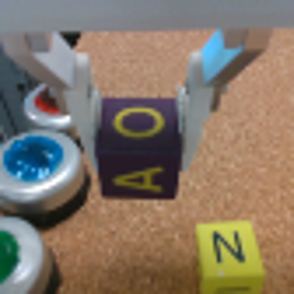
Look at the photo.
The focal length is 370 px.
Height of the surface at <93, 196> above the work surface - 0 in
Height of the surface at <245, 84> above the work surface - 0 in
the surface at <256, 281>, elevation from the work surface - 1 in
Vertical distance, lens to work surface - 9 in
